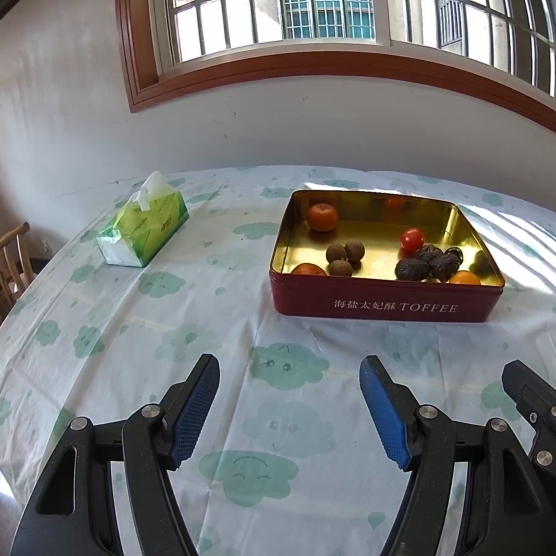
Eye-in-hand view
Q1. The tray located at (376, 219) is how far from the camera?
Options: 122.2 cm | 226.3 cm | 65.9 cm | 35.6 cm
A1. 35.6 cm

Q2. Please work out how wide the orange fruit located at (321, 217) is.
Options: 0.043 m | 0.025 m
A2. 0.043 m

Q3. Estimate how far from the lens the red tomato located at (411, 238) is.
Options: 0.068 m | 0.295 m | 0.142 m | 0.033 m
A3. 0.295 m

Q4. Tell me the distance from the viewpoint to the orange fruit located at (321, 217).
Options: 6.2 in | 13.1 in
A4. 13.1 in

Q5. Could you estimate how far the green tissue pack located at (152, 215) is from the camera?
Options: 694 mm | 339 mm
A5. 339 mm

